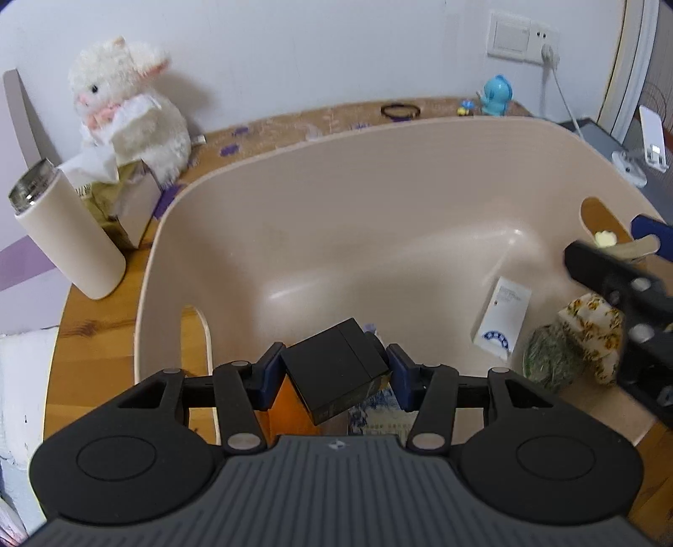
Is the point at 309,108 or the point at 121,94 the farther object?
the point at 309,108

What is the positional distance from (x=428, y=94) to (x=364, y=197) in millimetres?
376

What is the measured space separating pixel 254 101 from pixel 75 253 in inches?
13.28

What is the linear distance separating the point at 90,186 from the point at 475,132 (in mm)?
381

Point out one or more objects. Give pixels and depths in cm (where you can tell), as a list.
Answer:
- beige plastic basket [379, 143]: 17.8 cm
- floral fabric pouch [595, 333]: 14.8 cm
- black hair tie [401, 111]
- white box [503, 320]: 20.0 cm
- beige thermos [63, 236]
- tissue box [114, 198]: 26.5 cm

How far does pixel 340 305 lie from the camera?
0.771 ft

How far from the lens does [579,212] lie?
0.192m

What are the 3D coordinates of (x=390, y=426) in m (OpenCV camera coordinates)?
(0.030, 0.086, 0.162)

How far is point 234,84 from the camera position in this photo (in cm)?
38.5

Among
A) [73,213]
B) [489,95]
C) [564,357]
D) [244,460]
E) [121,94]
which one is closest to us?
[244,460]

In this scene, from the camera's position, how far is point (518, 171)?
0.214 m

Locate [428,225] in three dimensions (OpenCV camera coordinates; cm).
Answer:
(7.3, -3.9, 24.3)

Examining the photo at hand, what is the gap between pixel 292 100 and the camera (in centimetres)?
42.9

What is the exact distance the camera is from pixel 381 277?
0.801 ft

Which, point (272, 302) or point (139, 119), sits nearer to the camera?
point (272, 302)

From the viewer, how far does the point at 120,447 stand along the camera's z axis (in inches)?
1.88

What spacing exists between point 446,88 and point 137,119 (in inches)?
18.50

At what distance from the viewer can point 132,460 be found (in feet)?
0.149
